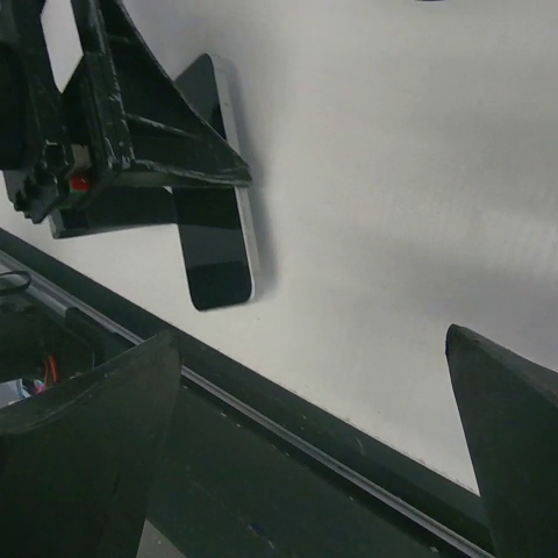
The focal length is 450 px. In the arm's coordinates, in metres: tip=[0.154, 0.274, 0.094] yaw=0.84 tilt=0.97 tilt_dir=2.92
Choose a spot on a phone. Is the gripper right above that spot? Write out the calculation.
Phone: pixel (214, 217)
Spot straight below the gripper: (418, 309)
Gap right in the image ≈ -0.123 m
Gap up in the image ≈ 0.048 m
Image right, in the arm's axes = (cos(yaw), sin(yaw)) = (cos(0.84), sin(0.84)) = (0.667, 0.745)
Image up, in the arm's axes = (-sin(yaw), cos(yaw)) = (-0.745, 0.667)
Move = gap right × image right + gap up × image up = -0.123 × (0.667, 0.745) + 0.048 × (-0.745, 0.667) = (-0.118, -0.060) m
Target = tip + move = (0.154, 0.274) + (-0.118, -0.060) = (0.036, 0.214) m
Distance to move = √((-0.118)² + (-0.060)²) = 0.132 m
Lined up (within 0.02 m)? 0.132 ≥ 0.02, so no
